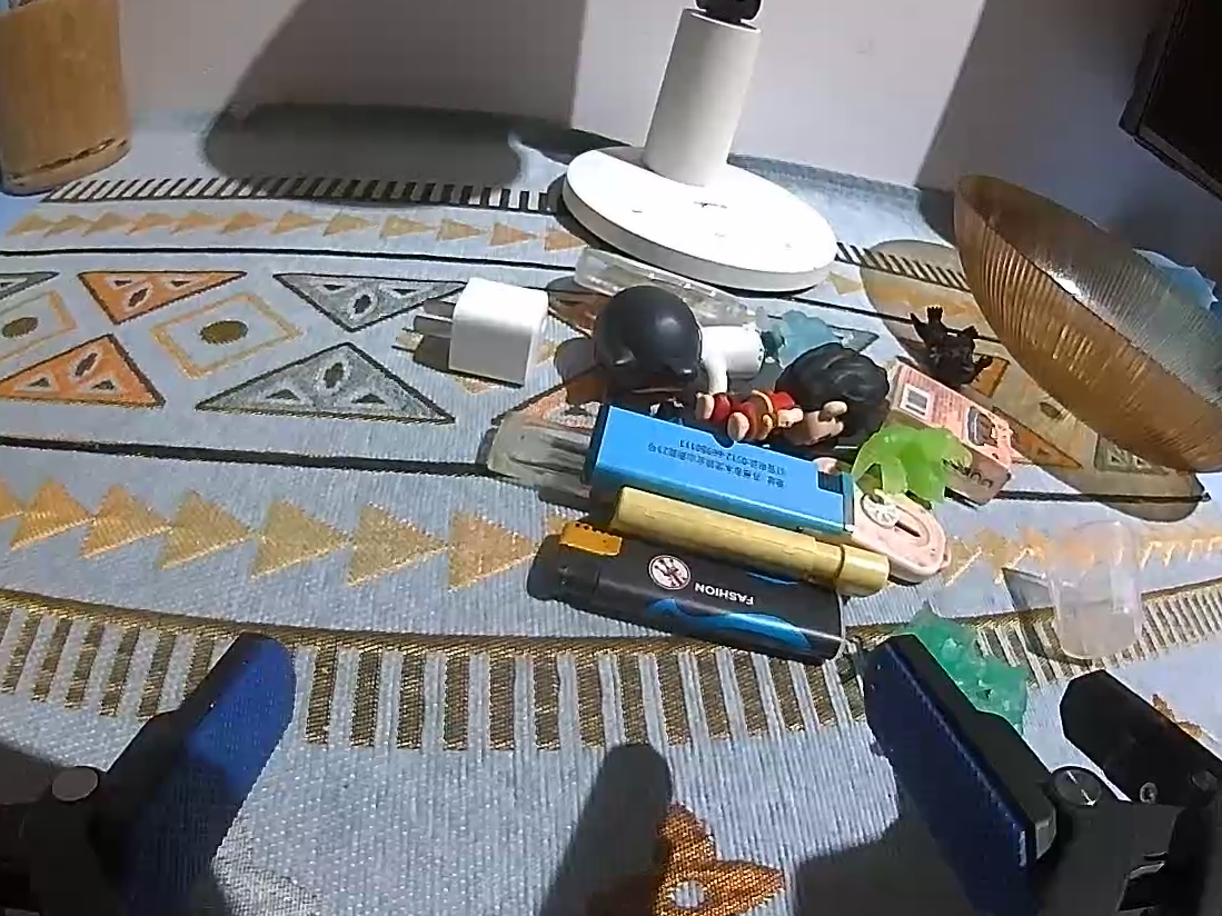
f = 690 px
> What horizontal direction, left or right, takes the white charger seen at x=496, y=329 to the blue lighter seen at x=722, y=470 in this picture?
right
> From the camera's view, does the black lighter seen at x=694, y=596 sit to the right or to the left of the white charger seen at x=496, y=329?
right
> Which direction, right or left, would a robot push the wooden pen holder seen at x=55, y=85 to get it to the blue lighter seen at x=722, y=470?
right
> In the picture, would the yellow pen seen at x=749, y=537 be moved right or left to get to the white charger seen at x=496, y=329?
left
> Is the black lighter seen at x=694, y=596 narrow enough to go between the gripper's fingers at their full opening of 11 millimeters? (yes/no)
no
> is the wooden pen holder seen at x=55, y=85 down or up from the white charger seen at x=496, y=329 in the frame
up
> To reach the wooden pen holder seen at x=55, y=85 in this image, which way should the yellow pen seen at x=749, y=537 go vertically?
up
> Tell me if the black lighter seen at x=694, y=596 is up or down from the white charger seen at x=496, y=329 in this photo.
down
